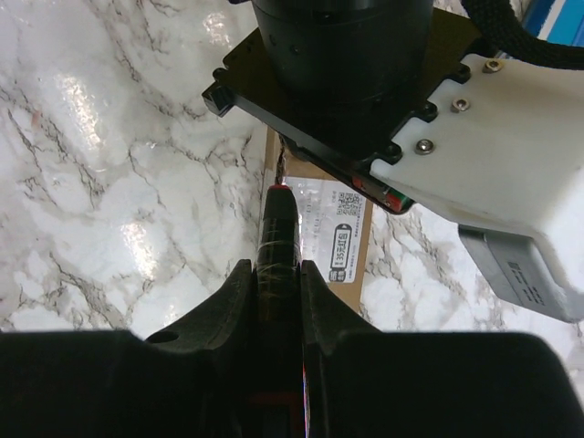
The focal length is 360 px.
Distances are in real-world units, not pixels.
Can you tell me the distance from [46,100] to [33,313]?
175mm

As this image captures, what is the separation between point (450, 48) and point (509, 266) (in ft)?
0.25

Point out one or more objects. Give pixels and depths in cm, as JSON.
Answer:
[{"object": "red-and-black cutter", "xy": [279, 228], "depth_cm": 15.6}, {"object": "express box", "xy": [359, 275], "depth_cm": 27.1}]

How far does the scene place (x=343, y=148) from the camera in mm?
117

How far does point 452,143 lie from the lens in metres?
0.11

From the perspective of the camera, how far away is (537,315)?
420 millimetres

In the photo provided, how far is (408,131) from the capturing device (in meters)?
0.12

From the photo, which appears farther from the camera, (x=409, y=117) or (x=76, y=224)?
(x=76, y=224)

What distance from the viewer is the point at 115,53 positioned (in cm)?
27.0

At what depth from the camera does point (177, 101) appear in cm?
28.7

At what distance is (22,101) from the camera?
265 millimetres

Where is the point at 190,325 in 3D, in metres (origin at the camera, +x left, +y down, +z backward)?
(0.023, 0.024, -0.081)

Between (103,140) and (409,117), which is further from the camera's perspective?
(103,140)

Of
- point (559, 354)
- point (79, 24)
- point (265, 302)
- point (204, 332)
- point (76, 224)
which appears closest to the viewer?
point (204, 332)

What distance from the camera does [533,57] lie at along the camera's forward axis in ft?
0.33

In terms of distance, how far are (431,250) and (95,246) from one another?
1.035 ft

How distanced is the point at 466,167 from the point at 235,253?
250 millimetres

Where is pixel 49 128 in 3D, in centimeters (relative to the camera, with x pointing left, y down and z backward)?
(18.8, -7.1, -27.2)
